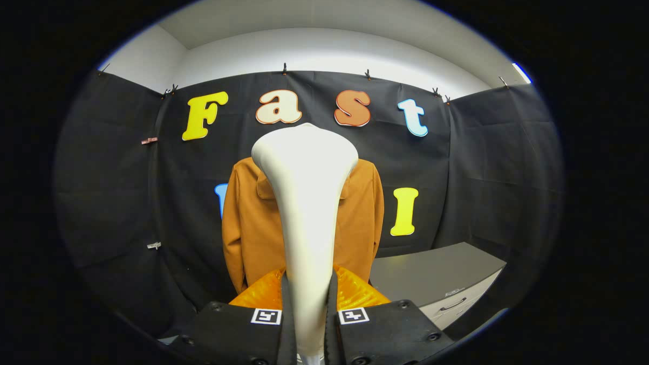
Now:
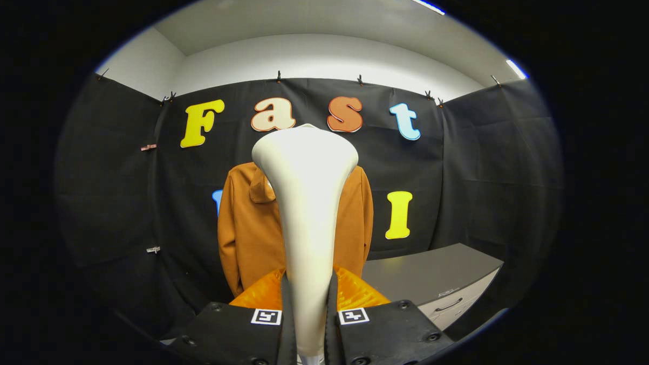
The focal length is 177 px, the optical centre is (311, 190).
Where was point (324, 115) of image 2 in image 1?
[331, 109]
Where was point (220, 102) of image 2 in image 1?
[224, 94]
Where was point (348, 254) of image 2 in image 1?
[358, 252]
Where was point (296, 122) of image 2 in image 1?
[302, 115]
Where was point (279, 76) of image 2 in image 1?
[285, 68]
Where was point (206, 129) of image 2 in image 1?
[209, 121]
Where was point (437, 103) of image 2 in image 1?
[445, 100]
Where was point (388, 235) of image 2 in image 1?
[393, 232]
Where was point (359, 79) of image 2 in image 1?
[366, 73]
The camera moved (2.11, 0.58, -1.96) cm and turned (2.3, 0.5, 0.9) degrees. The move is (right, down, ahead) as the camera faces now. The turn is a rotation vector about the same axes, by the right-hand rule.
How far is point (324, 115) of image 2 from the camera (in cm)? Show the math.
Same point in image 1: (331, 109)
Lens distortion: too large to triangulate
Depth ≈ 87.5 cm
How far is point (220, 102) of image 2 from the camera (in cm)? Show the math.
Same point in image 1: (224, 94)
Lens distortion: too large to triangulate
Depth ≈ 80.9 cm
